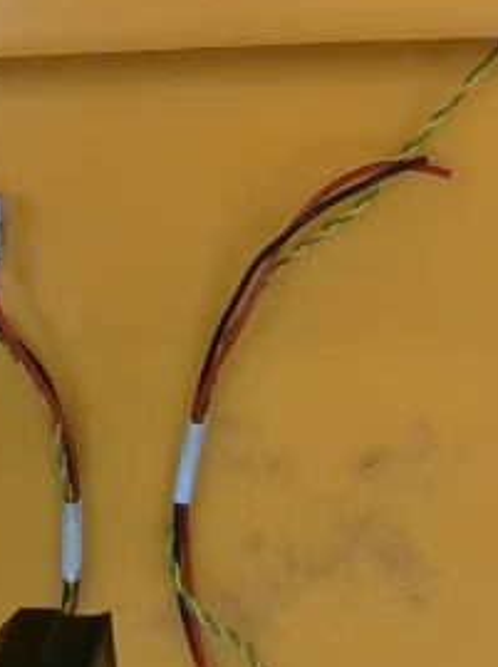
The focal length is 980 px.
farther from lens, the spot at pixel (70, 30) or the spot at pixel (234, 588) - the spot at pixel (234, 588)
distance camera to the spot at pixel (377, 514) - 26.5 cm
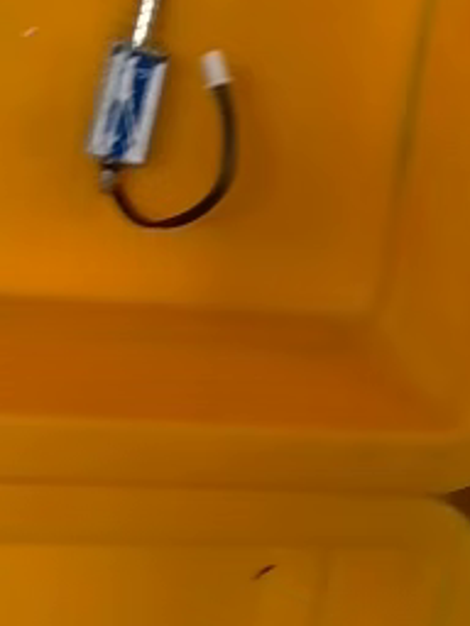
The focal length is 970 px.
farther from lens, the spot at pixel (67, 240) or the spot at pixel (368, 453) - the spot at pixel (67, 240)
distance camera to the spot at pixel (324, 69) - 25.5 cm
